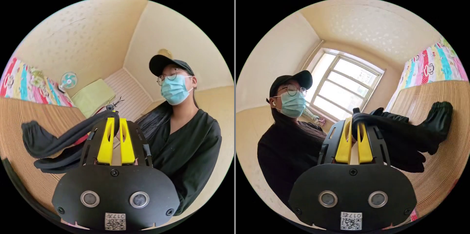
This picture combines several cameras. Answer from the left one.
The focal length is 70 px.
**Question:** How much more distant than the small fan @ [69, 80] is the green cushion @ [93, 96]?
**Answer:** 1.04 m

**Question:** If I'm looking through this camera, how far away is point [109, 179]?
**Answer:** 0.04 m

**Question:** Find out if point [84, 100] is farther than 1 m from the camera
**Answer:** yes

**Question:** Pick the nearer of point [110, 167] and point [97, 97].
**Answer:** point [110, 167]

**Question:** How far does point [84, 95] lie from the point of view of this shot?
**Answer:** 1.88 m

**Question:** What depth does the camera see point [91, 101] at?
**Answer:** 1.93 m

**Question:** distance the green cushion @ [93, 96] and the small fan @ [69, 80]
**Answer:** 1.05 m

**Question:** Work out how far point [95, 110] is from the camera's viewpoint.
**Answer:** 1.95 m

